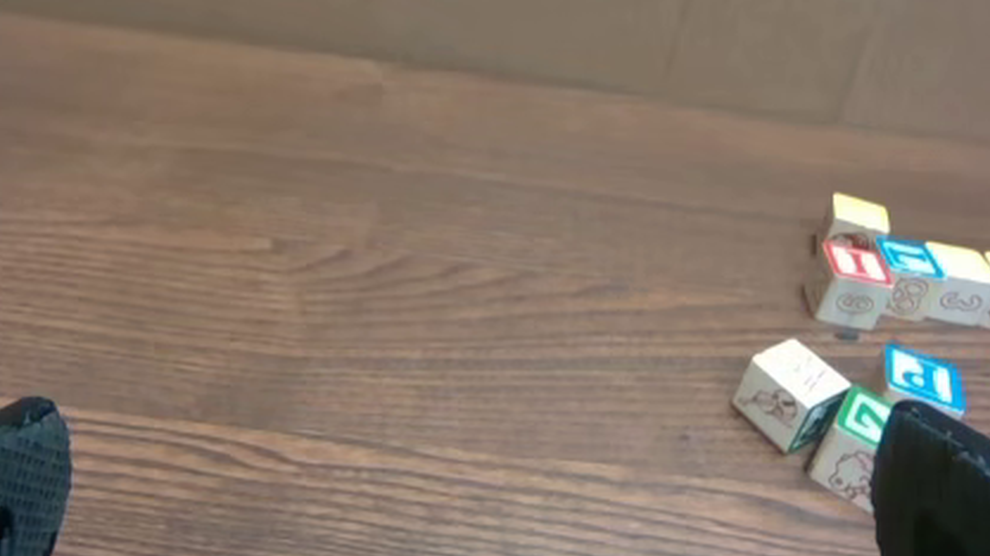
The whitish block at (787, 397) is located 26 centimeters from the end effector's fingertips.
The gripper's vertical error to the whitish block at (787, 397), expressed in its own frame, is 15 centimeters down.
